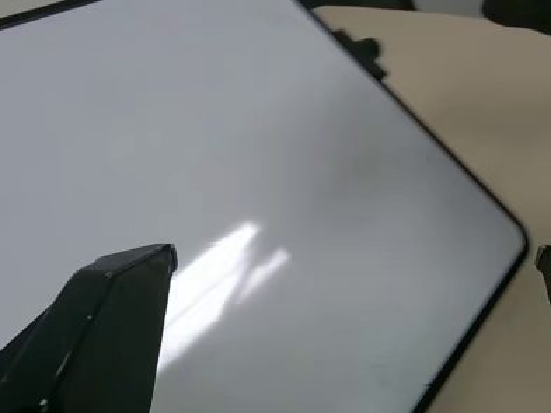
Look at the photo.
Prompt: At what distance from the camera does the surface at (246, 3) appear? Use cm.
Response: 25.5 cm

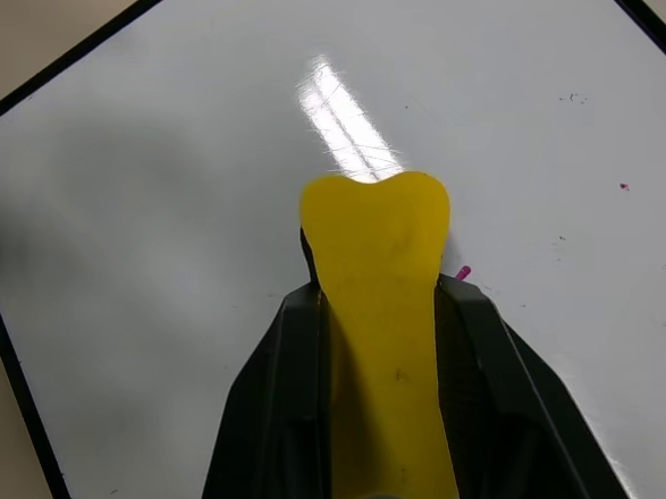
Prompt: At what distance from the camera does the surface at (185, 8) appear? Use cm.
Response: 14.0 cm

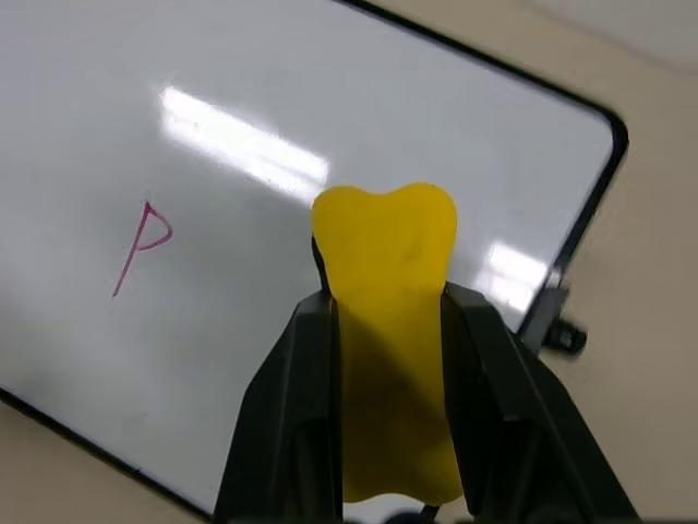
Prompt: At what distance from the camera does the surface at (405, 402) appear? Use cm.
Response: 8.9 cm

